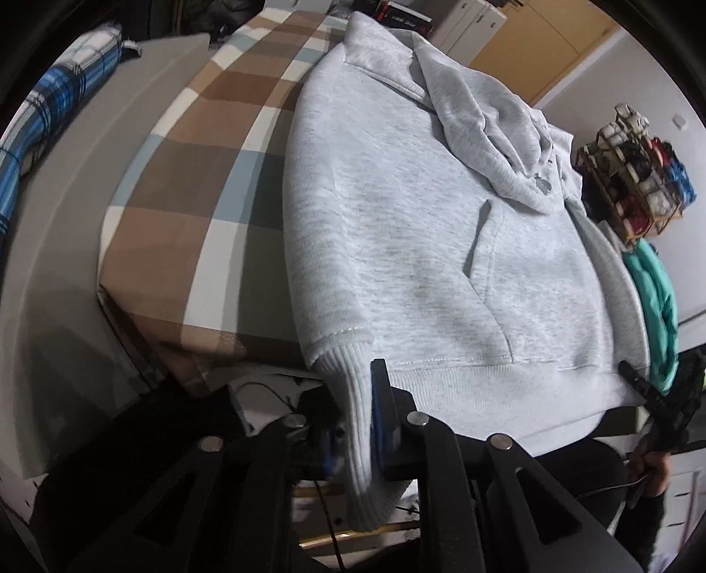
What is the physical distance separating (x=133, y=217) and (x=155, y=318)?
67 mm

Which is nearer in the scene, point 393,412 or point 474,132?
point 393,412

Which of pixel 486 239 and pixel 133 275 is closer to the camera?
pixel 133 275

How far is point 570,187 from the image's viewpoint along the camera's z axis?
0.31m

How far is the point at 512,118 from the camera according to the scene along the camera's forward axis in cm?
24.2

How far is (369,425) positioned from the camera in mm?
81

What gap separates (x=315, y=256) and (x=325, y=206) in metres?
0.03

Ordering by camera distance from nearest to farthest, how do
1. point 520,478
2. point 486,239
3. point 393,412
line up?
1. point 520,478
2. point 393,412
3. point 486,239

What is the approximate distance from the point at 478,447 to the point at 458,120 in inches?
11.35

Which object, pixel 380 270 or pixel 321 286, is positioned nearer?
pixel 321 286

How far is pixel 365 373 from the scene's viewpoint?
0.09 m

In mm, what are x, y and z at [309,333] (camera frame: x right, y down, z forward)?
(-16, 12, 97)

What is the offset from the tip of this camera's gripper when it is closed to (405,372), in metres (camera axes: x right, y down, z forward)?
(0.027, 0.002, 0.005)

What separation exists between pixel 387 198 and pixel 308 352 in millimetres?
108

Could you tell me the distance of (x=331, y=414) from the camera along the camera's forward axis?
0.276ft

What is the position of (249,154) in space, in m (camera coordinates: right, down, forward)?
(-0.071, -0.102, 0.157)

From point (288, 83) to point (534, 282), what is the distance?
300 millimetres

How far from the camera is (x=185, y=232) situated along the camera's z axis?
0.419 ft

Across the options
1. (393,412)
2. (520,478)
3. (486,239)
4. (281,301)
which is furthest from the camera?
(486,239)

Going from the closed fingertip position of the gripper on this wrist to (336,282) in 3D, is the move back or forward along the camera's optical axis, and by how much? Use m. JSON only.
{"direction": "back", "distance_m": 0.027}

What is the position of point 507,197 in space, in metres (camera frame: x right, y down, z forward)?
(0.162, -0.110, 0.237)

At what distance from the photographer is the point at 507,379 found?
153 millimetres

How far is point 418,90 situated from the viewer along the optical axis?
0.24 m

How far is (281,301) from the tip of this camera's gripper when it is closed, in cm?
5.1

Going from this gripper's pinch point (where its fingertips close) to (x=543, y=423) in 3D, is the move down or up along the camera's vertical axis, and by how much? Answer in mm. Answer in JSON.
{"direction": "down", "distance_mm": 61}

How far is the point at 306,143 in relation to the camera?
0.14 metres

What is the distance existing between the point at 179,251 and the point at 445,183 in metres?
0.21
